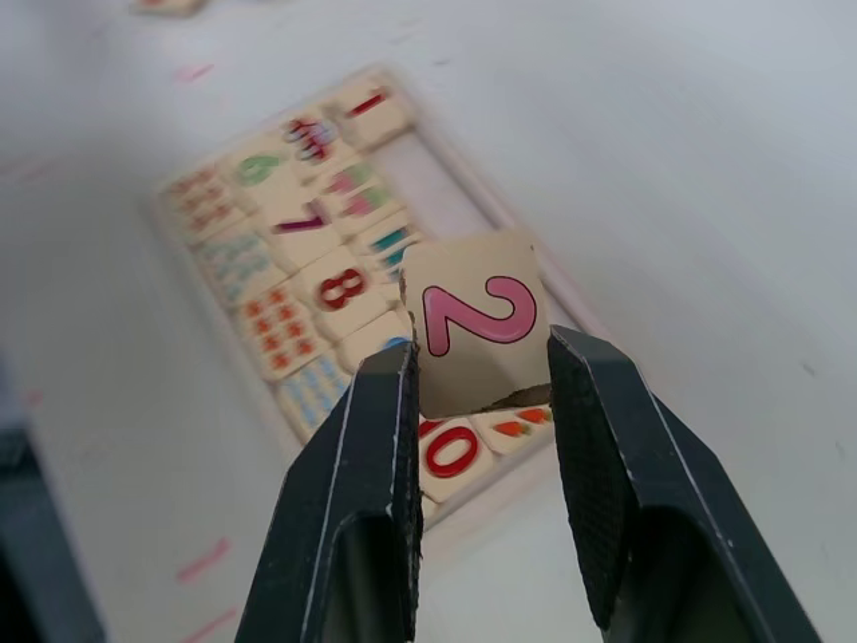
Input: How wide is the tile seen at (x=474, y=294), so I know how far to open the claw? Reply in plain English.
Output: The tile seen at (x=474, y=294) is approximately 25 millimeters in width.
